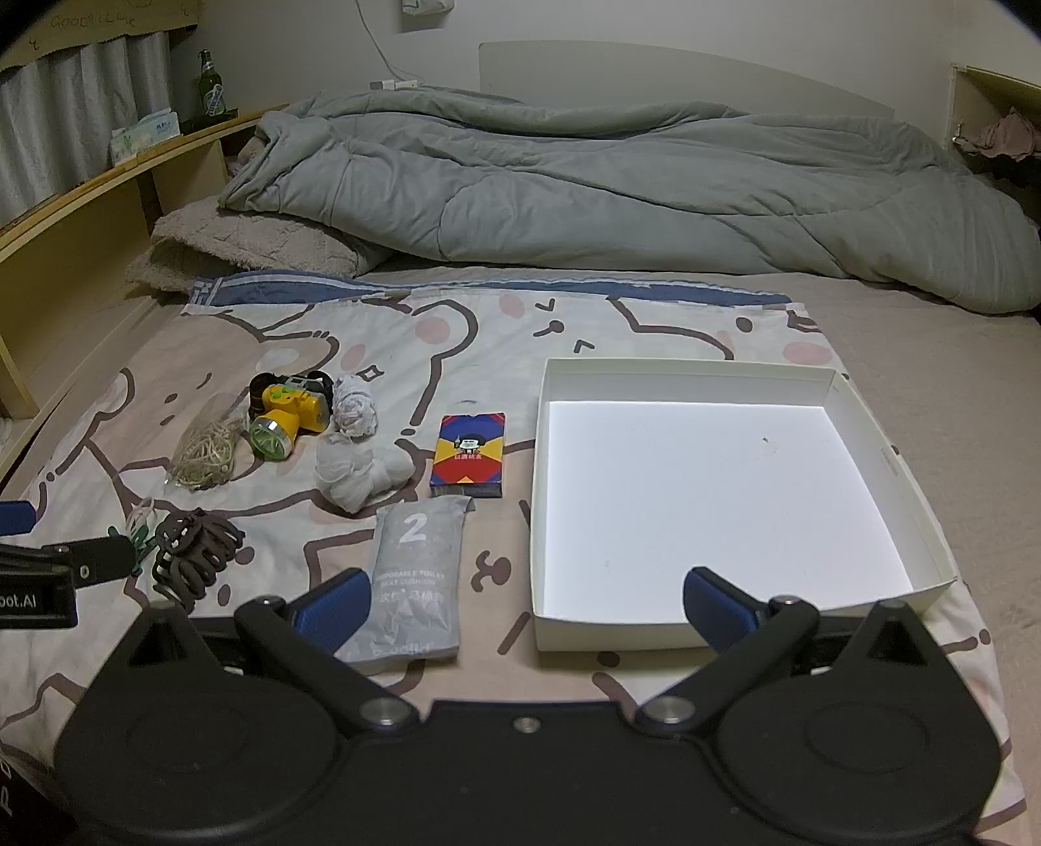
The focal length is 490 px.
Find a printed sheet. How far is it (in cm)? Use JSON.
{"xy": [455, 339], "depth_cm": 56.0}
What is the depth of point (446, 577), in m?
0.320
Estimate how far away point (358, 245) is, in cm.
75.6
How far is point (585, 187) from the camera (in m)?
0.731
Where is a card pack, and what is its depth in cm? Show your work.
Position in the image: (469, 457)
Edges: (435, 453), (502, 455)
Size in the image = sqrt((502 - 435)^2 + (455 - 453)^2) = 67 px
Physical size ≈ 5.9 cm
Distance = focal length * physical size / size in the image = 490 * 5.9 / 67 = 43.1 cm
